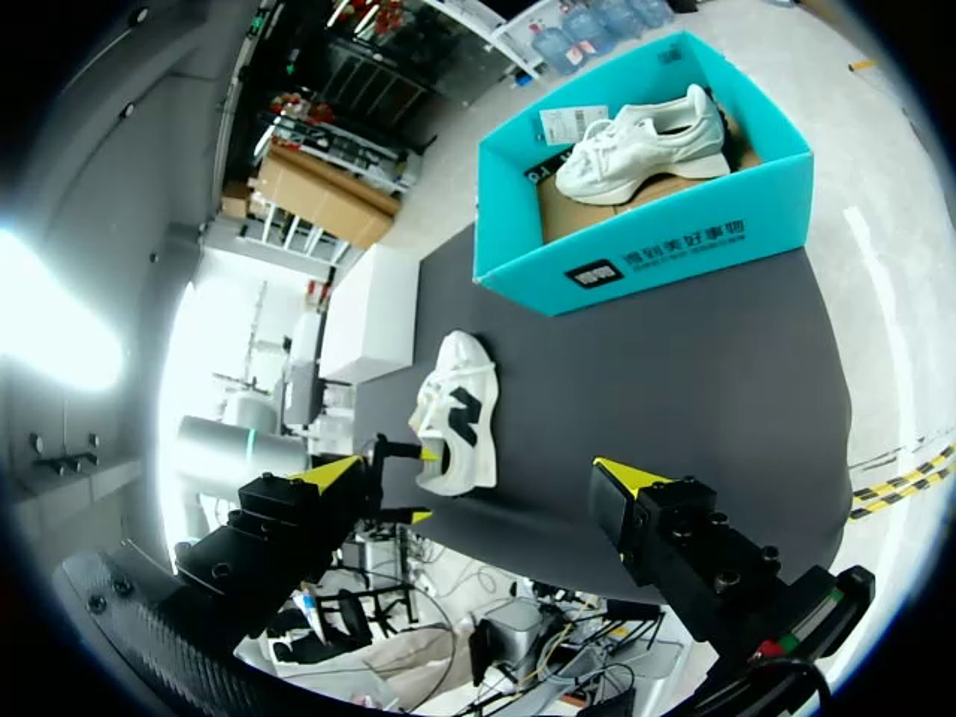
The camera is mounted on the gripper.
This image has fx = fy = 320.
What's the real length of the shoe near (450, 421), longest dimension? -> approx. 27.8 cm
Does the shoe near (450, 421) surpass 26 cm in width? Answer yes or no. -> no
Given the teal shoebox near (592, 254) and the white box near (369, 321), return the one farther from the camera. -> the white box
